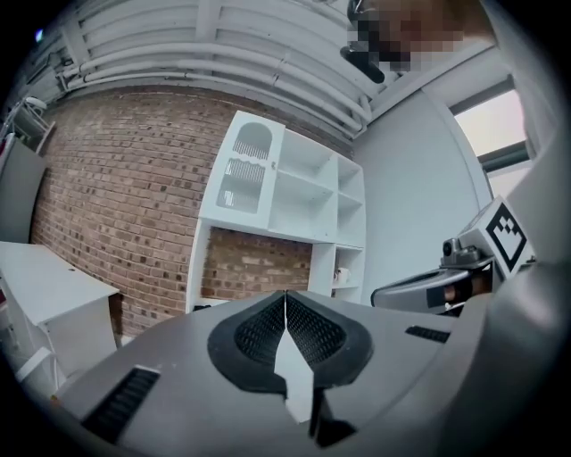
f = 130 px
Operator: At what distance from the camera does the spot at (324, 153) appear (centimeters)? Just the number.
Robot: 88.5
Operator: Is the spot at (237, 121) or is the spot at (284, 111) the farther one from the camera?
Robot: spot at (284, 111)
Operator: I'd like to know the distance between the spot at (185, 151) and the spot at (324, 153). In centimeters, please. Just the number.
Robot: 101.0
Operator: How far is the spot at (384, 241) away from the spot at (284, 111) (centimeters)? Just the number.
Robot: 162.9
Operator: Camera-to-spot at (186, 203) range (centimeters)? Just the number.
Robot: 74.7
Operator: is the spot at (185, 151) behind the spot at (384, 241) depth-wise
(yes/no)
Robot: No
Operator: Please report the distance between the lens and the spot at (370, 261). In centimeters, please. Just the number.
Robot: 112.3
